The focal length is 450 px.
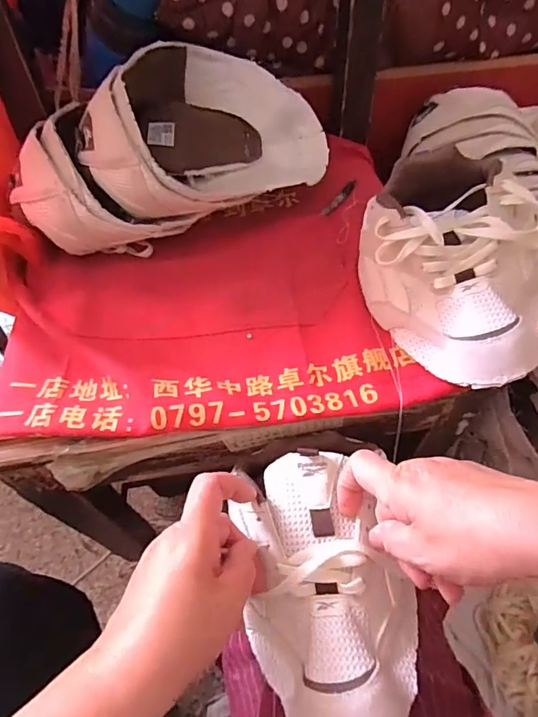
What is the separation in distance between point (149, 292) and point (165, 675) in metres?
0.322

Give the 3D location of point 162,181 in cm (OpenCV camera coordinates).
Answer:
(-9.2, -15.2, 38.9)

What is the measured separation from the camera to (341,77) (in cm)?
49.7

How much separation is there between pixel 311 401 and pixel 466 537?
0.528ft

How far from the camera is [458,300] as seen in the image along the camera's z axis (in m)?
0.367

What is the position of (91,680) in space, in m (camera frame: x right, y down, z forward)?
(-0.089, 0.162, 0.229)

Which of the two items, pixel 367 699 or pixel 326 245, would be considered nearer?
pixel 367 699

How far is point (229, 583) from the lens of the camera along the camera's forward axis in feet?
0.921

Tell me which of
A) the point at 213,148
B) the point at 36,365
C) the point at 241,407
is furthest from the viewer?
the point at 213,148

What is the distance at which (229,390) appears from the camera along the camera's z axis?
0.380 m

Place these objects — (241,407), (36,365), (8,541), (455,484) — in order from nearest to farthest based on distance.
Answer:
(455,484), (241,407), (36,365), (8,541)

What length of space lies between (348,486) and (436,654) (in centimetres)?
14.0

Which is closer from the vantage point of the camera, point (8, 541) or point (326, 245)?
point (326, 245)

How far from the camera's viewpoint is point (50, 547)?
75.4 centimetres

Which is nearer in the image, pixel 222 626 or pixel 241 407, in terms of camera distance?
pixel 222 626

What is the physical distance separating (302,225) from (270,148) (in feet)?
0.280

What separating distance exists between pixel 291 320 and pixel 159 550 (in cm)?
22.8

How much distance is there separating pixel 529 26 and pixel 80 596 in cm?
79.4

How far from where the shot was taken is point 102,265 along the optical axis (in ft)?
1.543

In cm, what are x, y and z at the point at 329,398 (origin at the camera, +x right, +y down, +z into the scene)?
(5.0, 3.3, 37.5)

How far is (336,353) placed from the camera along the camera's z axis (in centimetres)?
40.2

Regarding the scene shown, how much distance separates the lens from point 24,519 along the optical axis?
77.7 centimetres

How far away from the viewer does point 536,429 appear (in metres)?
0.529
